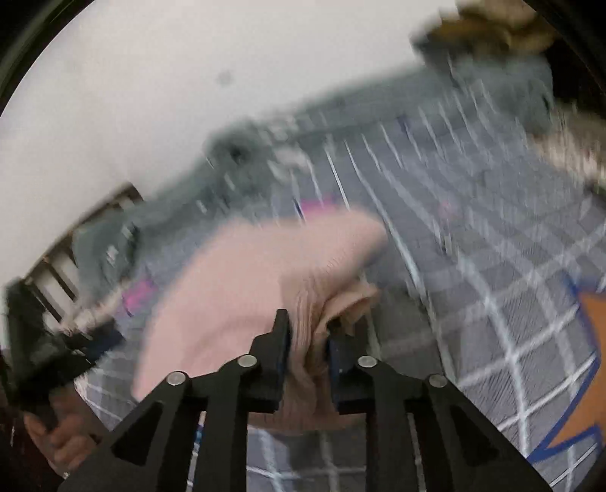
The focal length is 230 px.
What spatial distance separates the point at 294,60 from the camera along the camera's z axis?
24.89 inches

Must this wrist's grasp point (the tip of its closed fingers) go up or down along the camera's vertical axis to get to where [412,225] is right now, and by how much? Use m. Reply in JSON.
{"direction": "up", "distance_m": 0.071}

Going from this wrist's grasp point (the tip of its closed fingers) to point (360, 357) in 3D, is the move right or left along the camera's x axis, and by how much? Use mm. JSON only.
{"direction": "right", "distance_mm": 19}

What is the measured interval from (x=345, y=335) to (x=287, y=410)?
0.162 ft

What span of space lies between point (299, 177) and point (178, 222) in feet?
1.252

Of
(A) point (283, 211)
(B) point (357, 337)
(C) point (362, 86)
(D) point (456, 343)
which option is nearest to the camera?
(D) point (456, 343)

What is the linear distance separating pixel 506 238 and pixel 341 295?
6.35 inches

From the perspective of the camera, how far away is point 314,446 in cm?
11.8

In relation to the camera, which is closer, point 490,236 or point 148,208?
point 490,236

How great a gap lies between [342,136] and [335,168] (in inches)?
3.48

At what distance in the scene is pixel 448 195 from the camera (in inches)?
9.89

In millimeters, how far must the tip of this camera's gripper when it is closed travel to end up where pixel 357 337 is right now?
47

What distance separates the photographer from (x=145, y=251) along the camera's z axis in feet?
2.068

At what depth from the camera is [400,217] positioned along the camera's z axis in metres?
0.250

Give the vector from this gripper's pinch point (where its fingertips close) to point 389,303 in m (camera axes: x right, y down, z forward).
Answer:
(0.060, -0.002, 0.036)

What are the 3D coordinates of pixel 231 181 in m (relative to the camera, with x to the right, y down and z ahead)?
(-0.189, -0.192, 0.540)

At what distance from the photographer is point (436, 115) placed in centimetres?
33.1

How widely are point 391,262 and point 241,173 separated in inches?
17.98

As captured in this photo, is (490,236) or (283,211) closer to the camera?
(490,236)

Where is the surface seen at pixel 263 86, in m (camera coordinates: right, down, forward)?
(-0.171, -0.661, 0.710)

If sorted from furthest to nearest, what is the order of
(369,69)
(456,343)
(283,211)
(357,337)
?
(369,69) > (283,211) > (357,337) > (456,343)

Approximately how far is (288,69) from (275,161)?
0.503 meters

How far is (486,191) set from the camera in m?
0.222

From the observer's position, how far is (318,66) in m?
0.637

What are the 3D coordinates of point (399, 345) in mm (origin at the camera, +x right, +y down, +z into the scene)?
(60, 57, 137)

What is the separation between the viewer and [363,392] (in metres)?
0.067

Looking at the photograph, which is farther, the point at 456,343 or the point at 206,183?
the point at 206,183
